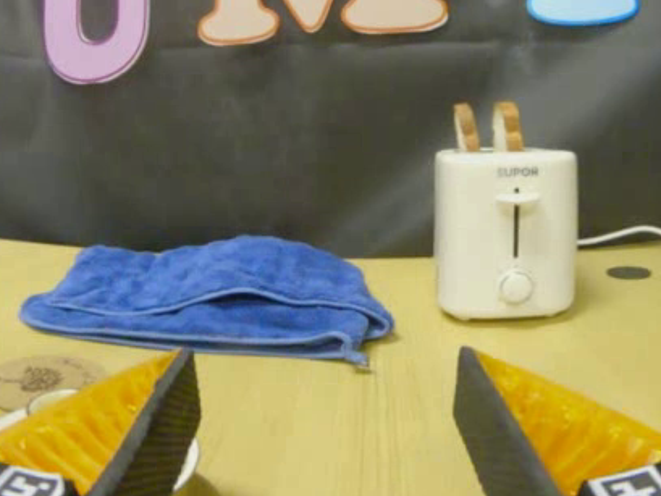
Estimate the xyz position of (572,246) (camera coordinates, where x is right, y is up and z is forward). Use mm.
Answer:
(209, -6, 416)

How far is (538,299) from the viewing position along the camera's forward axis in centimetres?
42.3

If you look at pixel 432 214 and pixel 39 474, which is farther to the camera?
pixel 432 214

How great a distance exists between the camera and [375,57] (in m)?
0.691

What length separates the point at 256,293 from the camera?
1.403 ft

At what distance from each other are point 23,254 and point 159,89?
372 mm

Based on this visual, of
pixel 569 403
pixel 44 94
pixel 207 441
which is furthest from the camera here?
pixel 44 94

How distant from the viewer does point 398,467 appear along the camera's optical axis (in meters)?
0.246

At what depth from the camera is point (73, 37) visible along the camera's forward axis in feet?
2.506

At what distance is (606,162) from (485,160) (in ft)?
1.096

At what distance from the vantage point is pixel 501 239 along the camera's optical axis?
1.366ft

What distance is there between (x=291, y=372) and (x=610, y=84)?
1.895 ft

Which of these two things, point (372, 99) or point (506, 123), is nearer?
point (506, 123)

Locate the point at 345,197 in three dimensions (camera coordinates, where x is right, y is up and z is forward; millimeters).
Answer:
(22, 83, 762)

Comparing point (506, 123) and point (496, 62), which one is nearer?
point (506, 123)

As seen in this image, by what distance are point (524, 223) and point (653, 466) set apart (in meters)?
0.355

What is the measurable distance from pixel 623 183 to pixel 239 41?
61.3 cm

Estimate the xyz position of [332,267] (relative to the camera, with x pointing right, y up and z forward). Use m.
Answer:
(0.002, -0.023, 0.527)

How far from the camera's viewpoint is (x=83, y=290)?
0.470 m

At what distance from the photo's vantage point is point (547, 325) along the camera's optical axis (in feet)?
1.399

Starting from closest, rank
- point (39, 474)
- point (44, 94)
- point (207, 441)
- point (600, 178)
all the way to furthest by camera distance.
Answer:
point (39, 474), point (207, 441), point (600, 178), point (44, 94)

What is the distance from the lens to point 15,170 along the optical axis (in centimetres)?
83.5

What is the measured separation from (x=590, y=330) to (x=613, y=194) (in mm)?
334
